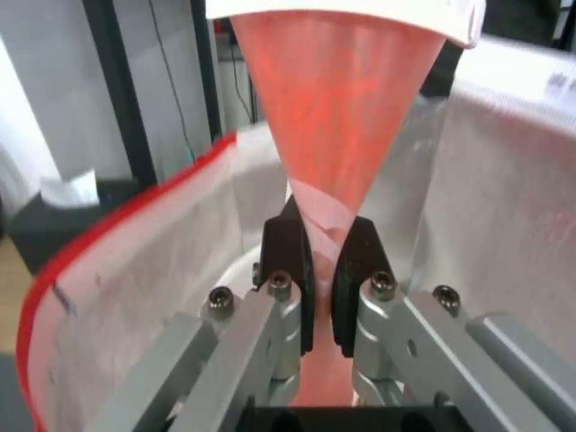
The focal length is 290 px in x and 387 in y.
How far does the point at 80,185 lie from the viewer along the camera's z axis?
0.571m

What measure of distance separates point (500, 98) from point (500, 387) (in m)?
0.226

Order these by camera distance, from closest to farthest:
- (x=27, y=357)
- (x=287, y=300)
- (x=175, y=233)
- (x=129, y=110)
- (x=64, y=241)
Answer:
(x=287, y=300), (x=27, y=357), (x=175, y=233), (x=64, y=241), (x=129, y=110)

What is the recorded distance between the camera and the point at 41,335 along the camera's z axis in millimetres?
164

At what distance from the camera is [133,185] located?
23.92 inches

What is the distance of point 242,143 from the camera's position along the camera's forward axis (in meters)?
0.246

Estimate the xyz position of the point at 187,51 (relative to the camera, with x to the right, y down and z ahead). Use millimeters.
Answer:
(-365, -441, 1057)

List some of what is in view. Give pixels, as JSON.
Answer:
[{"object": "squeezed cup", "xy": [335, 101]}]

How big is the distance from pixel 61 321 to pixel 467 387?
0.213 m

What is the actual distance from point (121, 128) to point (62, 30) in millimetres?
174

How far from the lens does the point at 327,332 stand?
0.386ft

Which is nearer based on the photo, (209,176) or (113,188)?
(209,176)

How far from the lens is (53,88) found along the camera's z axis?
0.585 metres

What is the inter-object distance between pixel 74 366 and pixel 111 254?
0.193 ft

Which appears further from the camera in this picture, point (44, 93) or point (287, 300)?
point (44, 93)

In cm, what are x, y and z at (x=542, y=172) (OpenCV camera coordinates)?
(18.5, -2.2, 21.0)

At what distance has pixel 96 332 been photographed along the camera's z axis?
0.198 m

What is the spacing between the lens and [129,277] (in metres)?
0.209
